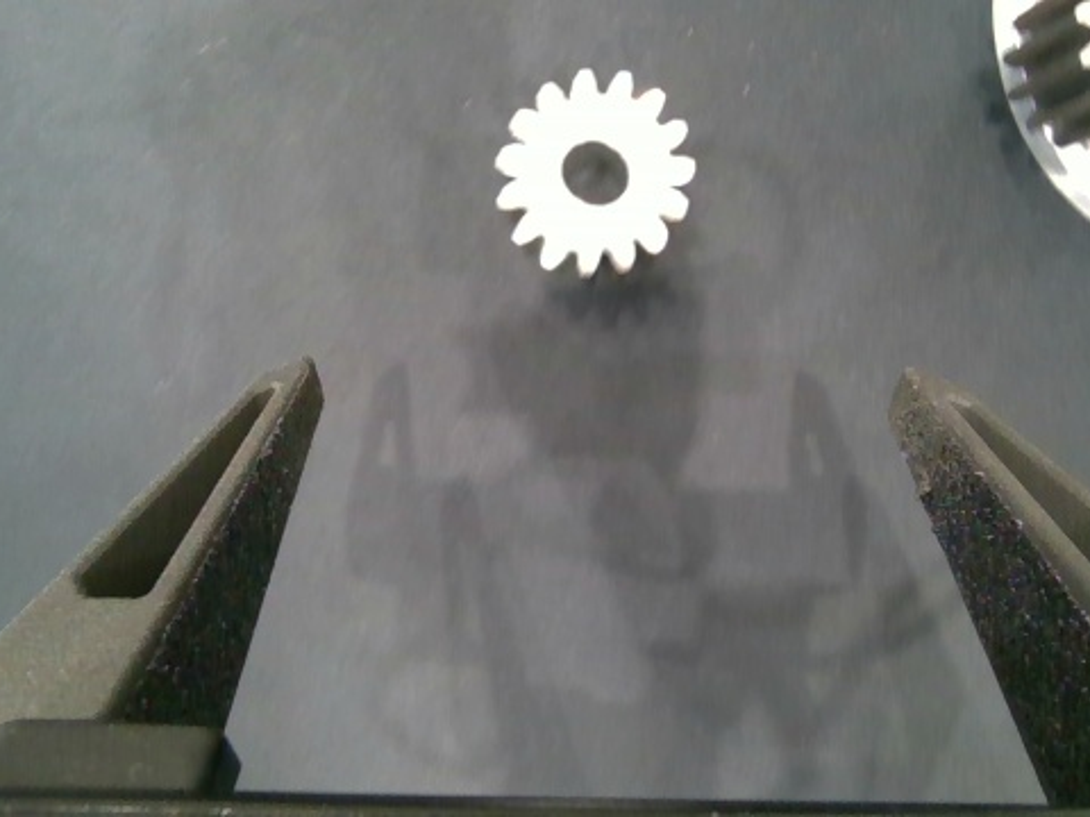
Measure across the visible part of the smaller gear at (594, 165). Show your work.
True span ≈ 4.0 cm
Endpoints: (589, 71), (600, 259)
Apparent span = √((600 − 589)² + (259 − 71)²) = 188 px
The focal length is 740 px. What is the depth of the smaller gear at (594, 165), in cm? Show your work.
Distance = focal length × true span ÷ apparent span = 740 × 4.0 ÷ 188 = 15.7 cm
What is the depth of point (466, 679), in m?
0.199
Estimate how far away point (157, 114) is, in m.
0.182
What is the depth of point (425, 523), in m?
0.194
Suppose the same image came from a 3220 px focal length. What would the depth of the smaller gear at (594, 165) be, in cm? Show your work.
Distance = focal length × true span ÷ apparent span = 3220 × 4.0 ÷ 188 = 68.5 cm
